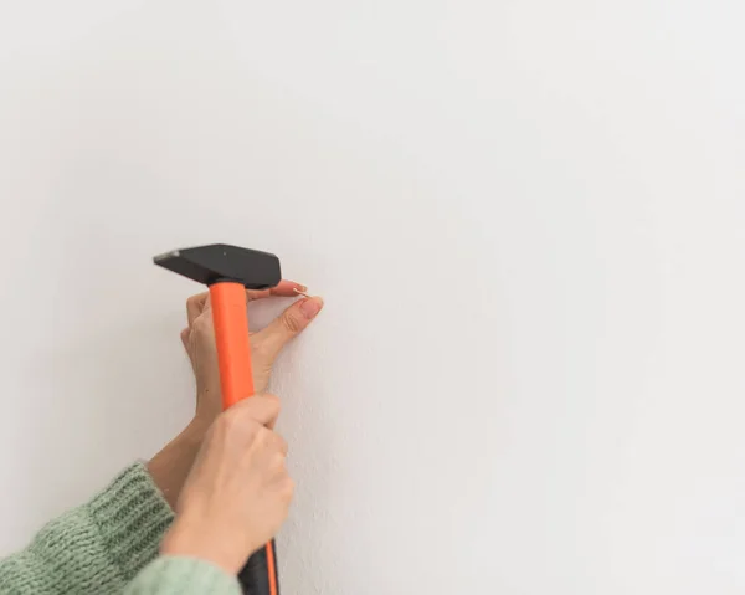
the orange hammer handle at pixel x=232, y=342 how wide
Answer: It measures about 28mm.
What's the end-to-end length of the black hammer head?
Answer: Somewhere around 106mm.
